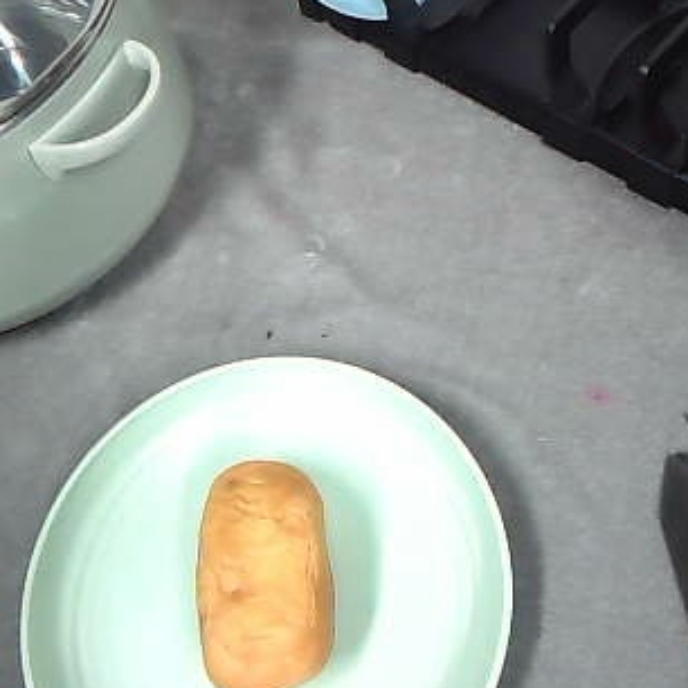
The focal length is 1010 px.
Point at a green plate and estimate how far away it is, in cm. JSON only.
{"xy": [106, 608], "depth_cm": 43.1}
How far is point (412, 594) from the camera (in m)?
0.411
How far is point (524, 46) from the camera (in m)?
0.571
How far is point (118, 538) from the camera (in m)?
0.445
